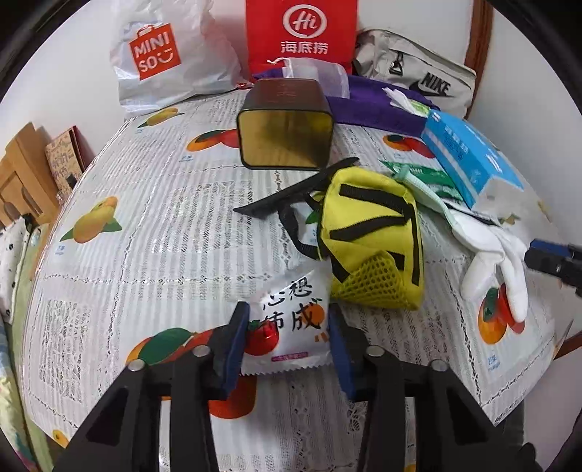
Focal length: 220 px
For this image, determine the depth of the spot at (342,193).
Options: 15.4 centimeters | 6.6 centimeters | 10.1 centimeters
15.4 centimeters
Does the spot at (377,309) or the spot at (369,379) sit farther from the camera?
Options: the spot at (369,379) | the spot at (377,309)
the spot at (377,309)
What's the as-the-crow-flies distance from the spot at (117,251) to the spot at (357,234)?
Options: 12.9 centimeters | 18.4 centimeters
18.4 centimeters
